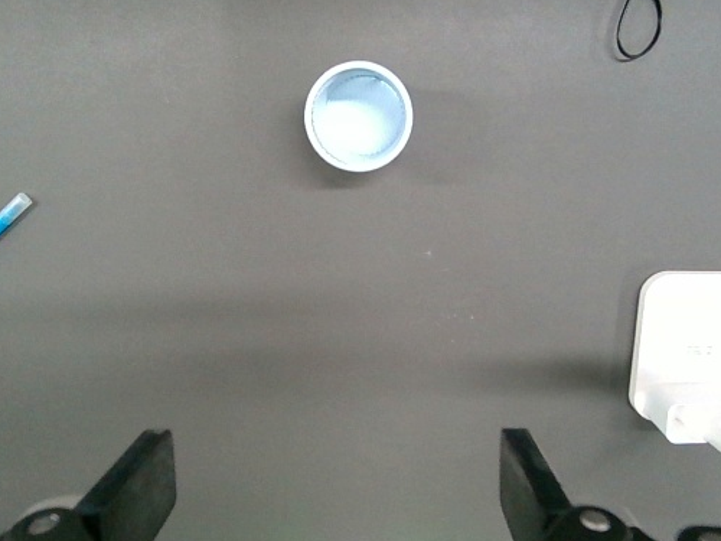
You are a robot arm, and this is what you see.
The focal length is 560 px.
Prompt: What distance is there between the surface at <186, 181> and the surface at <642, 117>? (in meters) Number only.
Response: 0.468

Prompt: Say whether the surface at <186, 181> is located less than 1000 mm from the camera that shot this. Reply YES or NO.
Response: YES.

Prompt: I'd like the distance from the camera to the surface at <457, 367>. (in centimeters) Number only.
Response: 62.6

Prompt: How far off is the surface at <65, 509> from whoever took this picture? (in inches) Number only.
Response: 4.4

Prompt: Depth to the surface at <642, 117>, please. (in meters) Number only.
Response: 0.549

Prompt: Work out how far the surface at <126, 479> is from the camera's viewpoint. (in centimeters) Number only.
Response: 12.4

